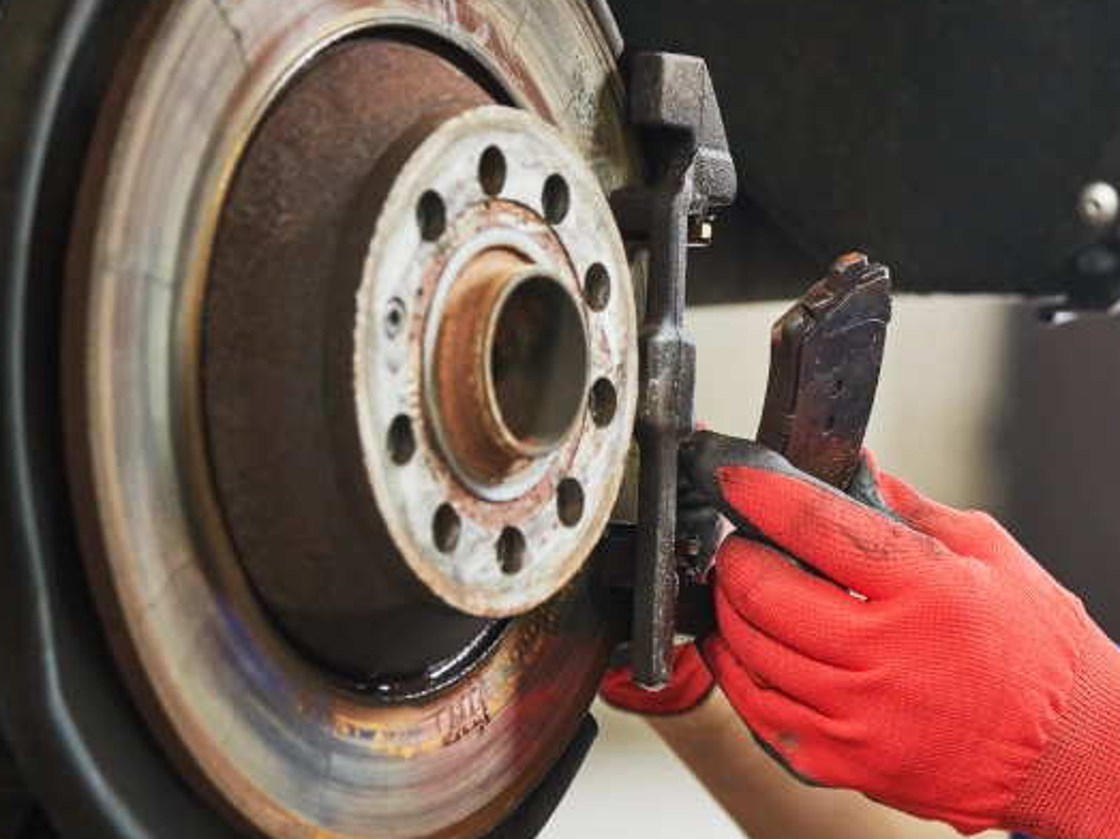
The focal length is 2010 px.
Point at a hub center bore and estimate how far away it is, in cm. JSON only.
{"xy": [508, 364], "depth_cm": 60.3}
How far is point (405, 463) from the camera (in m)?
0.552
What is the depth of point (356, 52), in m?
0.573
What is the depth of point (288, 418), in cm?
54.0
